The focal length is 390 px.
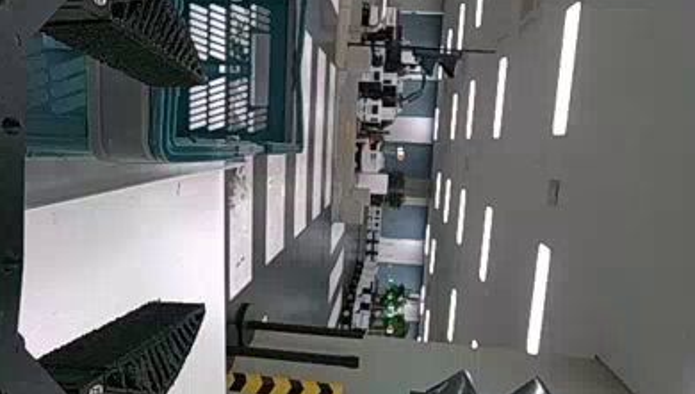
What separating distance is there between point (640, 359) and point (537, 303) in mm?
1641

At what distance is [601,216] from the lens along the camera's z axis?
303.9 centimetres

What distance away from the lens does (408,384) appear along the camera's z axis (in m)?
2.555

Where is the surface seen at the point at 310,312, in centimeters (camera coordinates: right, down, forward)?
(-51.4, 163.0, 543.9)

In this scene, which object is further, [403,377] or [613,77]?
[613,77]

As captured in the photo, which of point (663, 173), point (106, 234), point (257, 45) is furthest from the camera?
point (663, 173)

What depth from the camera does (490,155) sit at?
21.452ft

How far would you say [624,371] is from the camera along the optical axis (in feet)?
8.591

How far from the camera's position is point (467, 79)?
8.624 meters

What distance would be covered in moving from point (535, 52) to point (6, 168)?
18.035ft

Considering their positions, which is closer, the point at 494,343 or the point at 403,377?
the point at 403,377

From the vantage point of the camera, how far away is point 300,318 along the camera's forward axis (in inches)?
190.85

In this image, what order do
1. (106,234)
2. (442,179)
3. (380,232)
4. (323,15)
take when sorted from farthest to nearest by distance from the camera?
(380,232)
(442,179)
(323,15)
(106,234)

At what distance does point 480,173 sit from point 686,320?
523.6 cm

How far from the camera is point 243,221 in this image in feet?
9.000

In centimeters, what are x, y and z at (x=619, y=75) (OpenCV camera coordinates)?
(208.7, -93.3, 293.6)

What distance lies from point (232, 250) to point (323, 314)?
440.8 centimetres

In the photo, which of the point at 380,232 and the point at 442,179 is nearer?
the point at 442,179

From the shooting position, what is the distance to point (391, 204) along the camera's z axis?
1153.7 centimetres

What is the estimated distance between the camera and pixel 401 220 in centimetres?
1147.9

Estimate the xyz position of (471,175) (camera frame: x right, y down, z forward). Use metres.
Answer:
(2.504, -0.434, 7.822)

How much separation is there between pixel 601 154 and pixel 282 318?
3.258 metres

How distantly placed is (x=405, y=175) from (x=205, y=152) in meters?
11.395
